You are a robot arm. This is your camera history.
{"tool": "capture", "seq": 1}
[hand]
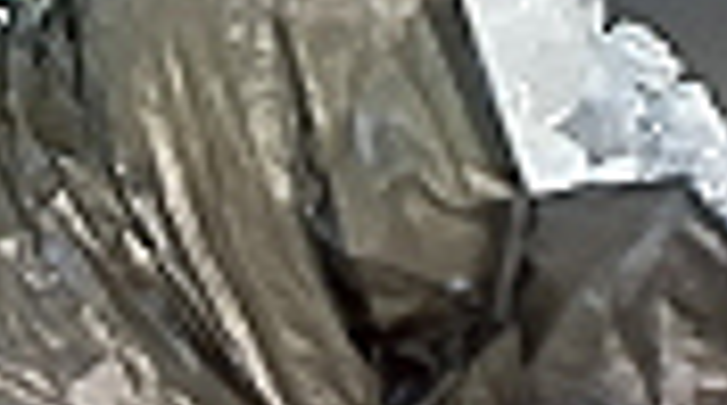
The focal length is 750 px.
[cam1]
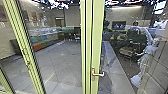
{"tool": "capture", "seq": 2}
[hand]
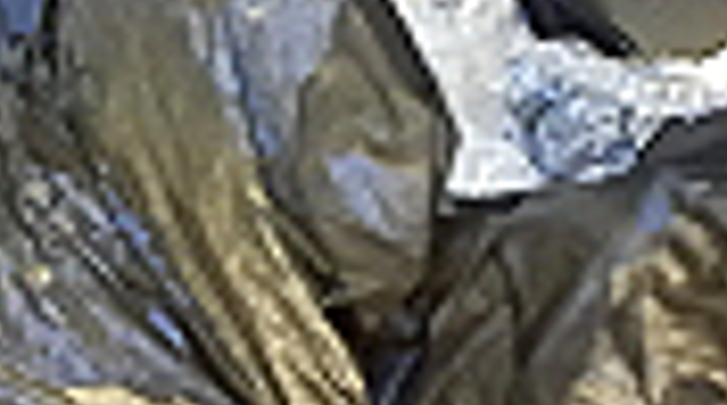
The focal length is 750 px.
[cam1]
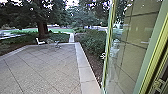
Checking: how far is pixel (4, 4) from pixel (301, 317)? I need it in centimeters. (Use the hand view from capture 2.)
34.2
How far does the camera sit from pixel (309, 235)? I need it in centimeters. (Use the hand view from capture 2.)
12.4
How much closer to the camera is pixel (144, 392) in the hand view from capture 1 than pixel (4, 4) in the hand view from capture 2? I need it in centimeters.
26.4
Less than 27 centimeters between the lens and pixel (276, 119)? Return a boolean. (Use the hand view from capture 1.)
True
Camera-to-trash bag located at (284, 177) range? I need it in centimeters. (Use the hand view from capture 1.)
12.2
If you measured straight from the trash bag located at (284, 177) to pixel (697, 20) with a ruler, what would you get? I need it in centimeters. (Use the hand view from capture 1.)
49.4
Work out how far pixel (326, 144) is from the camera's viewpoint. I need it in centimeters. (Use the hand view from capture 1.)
12.1
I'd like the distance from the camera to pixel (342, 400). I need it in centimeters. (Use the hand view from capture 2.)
12.4
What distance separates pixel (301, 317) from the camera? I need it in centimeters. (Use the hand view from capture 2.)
12.7
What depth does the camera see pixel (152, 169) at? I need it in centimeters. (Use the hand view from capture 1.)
12.7
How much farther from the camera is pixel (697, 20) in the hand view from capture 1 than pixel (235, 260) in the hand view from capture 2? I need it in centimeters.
40.1
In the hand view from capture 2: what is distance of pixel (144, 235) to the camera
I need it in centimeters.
13.5
